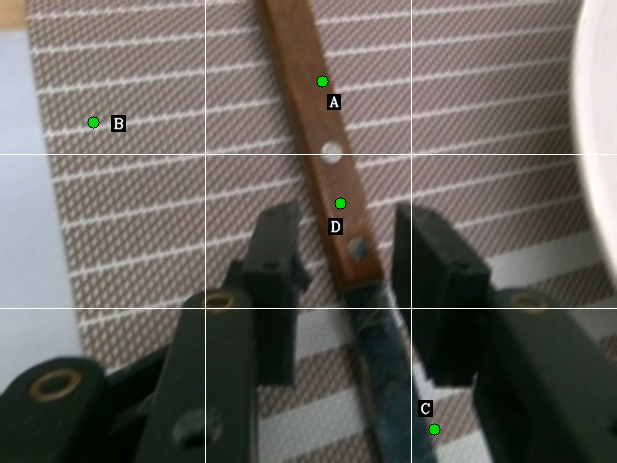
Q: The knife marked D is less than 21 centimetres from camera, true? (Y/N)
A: Y
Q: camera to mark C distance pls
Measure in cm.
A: Close to 11.5 centimetres.
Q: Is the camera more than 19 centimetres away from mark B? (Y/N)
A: N
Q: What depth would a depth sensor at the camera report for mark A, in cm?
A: Looks like 12.4 centimetres.
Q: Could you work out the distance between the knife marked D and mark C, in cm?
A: 6.7 centimetres
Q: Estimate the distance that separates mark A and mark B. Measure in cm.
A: 6.6 centimetres or so.
